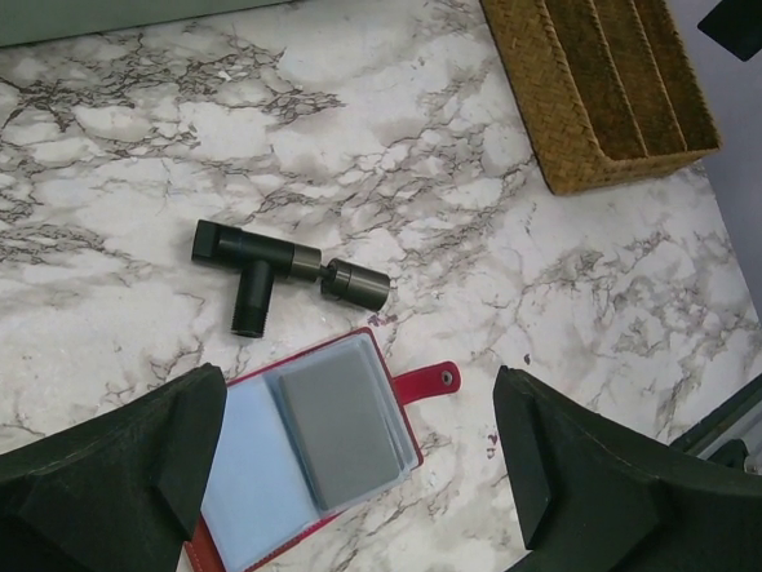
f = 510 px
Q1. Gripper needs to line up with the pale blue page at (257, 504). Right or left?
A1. Left.

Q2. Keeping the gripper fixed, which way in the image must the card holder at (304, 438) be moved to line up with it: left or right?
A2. Right.

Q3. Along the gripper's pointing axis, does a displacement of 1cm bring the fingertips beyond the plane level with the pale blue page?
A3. No.

